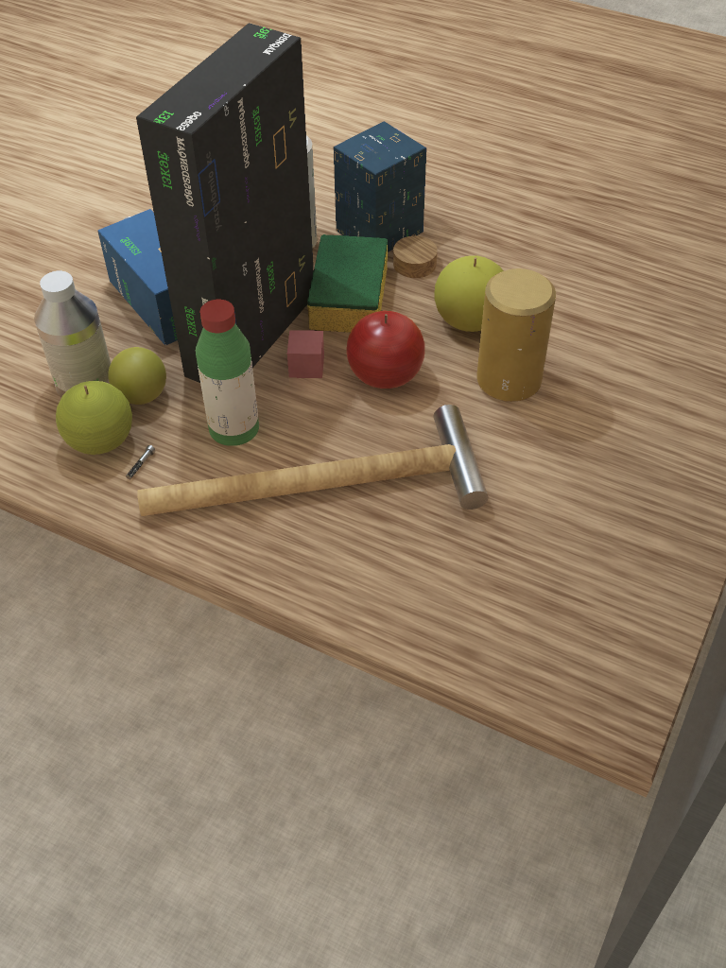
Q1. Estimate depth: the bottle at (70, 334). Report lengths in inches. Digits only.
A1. 41.1

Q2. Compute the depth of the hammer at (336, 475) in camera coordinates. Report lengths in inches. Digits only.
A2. 40.3

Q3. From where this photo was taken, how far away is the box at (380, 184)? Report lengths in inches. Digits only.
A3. 46.5

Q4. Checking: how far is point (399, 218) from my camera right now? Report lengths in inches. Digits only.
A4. 48.8

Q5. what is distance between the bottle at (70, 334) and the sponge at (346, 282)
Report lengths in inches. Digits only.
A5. 11.6

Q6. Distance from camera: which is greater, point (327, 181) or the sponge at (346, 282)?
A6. point (327, 181)

